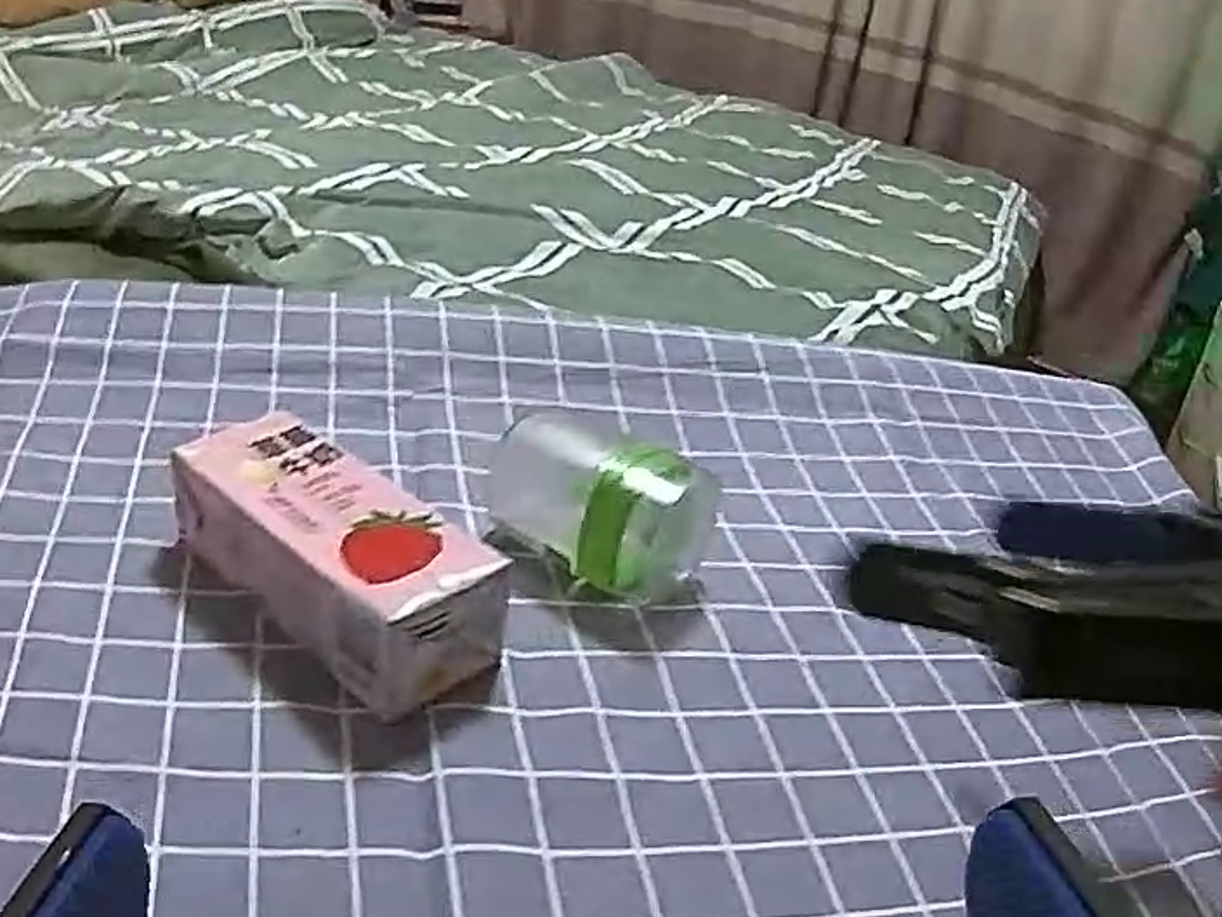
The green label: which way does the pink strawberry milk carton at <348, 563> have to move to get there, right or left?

right

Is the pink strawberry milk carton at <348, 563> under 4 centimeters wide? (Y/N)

N

